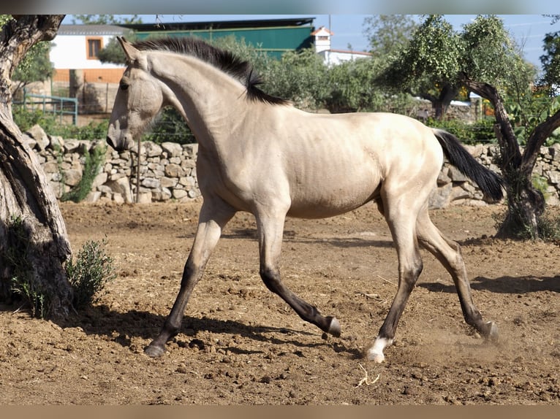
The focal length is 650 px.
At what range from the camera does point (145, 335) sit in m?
5.11

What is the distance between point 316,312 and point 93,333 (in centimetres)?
176

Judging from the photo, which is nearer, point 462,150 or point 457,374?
point 457,374

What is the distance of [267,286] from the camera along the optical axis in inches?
190

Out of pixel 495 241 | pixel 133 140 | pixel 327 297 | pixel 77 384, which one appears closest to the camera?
pixel 77 384

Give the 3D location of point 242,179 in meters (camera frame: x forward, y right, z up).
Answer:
(4.68, -0.27, 0.22)

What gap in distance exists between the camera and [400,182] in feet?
16.2

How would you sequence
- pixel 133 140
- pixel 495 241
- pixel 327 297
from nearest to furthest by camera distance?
pixel 133 140, pixel 327 297, pixel 495 241

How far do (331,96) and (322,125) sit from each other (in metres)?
18.6

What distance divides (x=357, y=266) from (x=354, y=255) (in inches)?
30.7

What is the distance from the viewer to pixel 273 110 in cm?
494

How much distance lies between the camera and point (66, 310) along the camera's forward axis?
5.33 metres

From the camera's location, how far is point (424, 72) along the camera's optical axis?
10.4 m

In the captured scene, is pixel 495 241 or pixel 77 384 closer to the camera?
pixel 77 384

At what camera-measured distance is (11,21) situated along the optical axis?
545 centimetres

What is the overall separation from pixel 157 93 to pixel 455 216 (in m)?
9.49

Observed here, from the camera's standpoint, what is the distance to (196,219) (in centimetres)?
1241

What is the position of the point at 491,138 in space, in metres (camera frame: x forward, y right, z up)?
(16.52, 5.39, 1.82)

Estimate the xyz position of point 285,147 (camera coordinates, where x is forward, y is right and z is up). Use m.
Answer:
(4.82, 0.04, 0.46)

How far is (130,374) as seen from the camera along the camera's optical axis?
14.0 feet

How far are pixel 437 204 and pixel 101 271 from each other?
393 inches

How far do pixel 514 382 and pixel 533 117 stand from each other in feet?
39.2

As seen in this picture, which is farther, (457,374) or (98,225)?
(98,225)
